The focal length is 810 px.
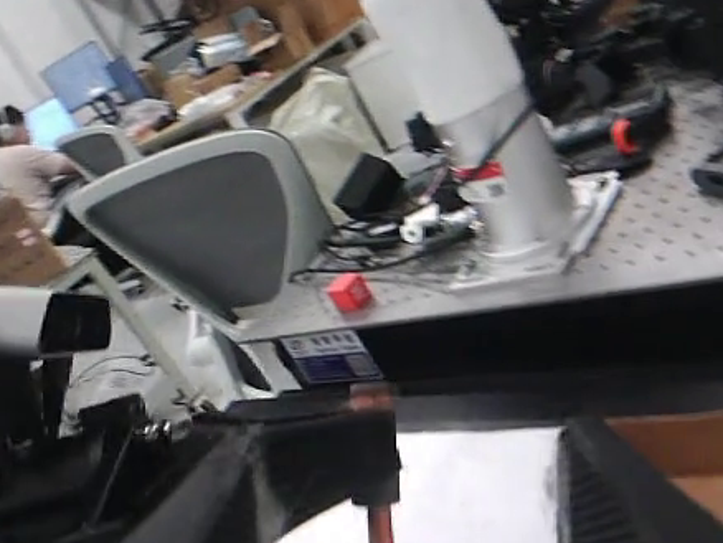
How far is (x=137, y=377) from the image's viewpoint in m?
2.77

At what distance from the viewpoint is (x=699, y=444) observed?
1.633 ft

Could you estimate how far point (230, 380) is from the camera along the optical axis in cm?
170.3

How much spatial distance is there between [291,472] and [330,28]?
3.96m

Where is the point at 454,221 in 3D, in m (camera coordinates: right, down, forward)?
(0.098, -0.052, 0.839)

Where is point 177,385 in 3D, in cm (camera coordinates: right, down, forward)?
(-62.2, 38.6, 277.4)

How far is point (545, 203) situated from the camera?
0.74 meters

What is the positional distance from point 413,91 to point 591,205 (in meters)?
0.20

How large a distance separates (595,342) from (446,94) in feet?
0.82

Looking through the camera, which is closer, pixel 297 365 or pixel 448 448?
pixel 448 448

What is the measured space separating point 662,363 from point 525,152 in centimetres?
22.4

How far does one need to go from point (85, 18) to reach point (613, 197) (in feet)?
15.54

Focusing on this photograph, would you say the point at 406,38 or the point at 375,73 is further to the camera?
the point at 375,73

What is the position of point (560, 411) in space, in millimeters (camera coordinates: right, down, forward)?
(161, 114, 648)

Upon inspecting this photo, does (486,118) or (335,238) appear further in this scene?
(335,238)

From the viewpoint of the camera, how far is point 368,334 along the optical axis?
2.794ft

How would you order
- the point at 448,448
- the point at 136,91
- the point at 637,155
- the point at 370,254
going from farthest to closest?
the point at 136,91, the point at 370,254, the point at 637,155, the point at 448,448

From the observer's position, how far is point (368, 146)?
3.74 metres

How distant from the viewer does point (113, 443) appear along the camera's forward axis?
300 millimetres

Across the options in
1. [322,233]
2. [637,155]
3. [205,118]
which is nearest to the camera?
[637,155]

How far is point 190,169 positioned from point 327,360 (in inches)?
21.19

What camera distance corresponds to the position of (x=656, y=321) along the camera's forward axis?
631mm

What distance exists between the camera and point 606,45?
3.218 ft
